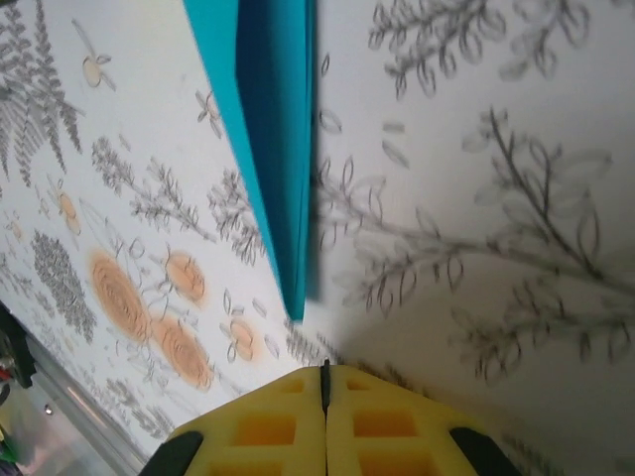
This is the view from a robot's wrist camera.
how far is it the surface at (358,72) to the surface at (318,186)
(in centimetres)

2.3

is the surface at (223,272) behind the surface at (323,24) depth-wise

Yes.

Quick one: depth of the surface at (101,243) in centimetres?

15.0

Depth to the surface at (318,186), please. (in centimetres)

7.9

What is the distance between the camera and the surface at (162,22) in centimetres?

8.8

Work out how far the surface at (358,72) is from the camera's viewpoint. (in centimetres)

6.5

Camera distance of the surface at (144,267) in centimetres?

13.6

